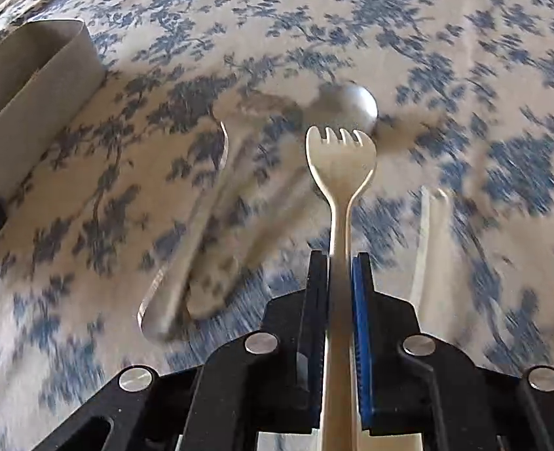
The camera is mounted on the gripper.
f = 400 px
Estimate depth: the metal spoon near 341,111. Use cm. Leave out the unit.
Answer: 24.5
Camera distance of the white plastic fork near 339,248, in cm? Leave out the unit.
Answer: 13.4
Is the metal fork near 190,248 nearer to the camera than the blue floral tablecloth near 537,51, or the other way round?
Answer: metal fork
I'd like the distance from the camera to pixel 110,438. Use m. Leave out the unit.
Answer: 0.058
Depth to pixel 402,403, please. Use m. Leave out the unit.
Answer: 0.071
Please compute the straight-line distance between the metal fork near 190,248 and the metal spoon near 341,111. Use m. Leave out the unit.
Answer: 0.125
